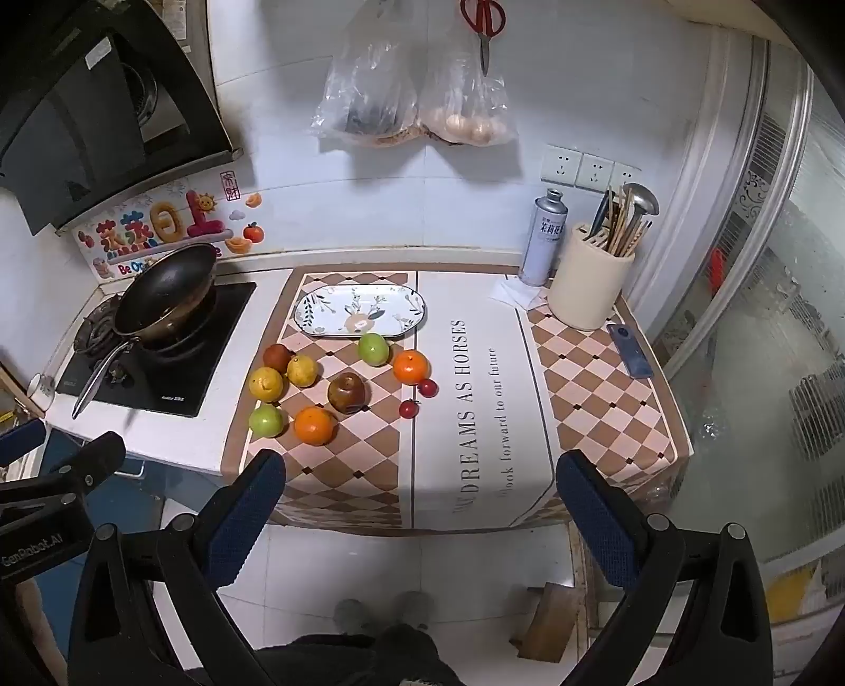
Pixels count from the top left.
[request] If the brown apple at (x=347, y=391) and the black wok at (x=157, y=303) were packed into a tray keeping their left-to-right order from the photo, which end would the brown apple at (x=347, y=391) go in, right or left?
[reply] right
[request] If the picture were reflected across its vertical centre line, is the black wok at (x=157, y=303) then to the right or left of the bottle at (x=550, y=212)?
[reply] right
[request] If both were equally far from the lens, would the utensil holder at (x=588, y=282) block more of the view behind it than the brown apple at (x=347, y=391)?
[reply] yes
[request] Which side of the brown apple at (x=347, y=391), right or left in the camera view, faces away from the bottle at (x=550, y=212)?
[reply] left
